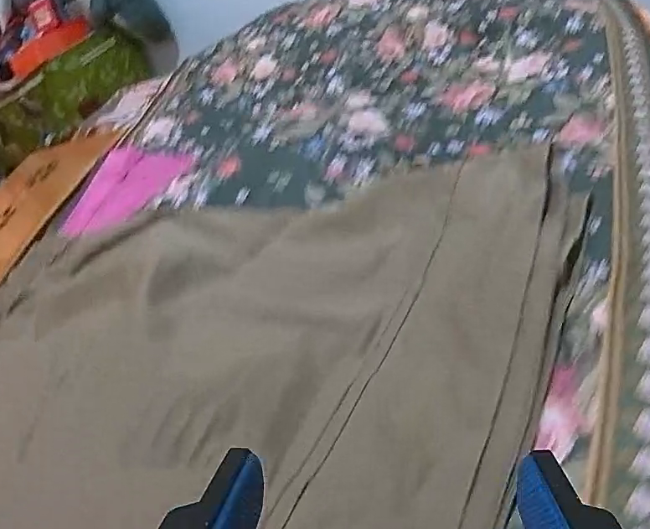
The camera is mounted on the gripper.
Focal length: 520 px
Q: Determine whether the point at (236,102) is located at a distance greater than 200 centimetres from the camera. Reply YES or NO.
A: NO
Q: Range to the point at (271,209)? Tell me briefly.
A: The depth of the point at (271,209) is 39.4 centimetres.
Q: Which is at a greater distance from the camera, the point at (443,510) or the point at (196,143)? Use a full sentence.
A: From the camera's viewpoint, the farther of the point at (443,510) and the point at (196,143) is the point at (196,143).
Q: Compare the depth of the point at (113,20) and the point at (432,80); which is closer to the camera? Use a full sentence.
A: Comparing the point at (113,20) and the point at (432,80), the smaller distance from the camera belongs to the point at (432,80).
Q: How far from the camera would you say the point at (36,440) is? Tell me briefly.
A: The point at (36,440) is at a depth of 20.1 centimetres.
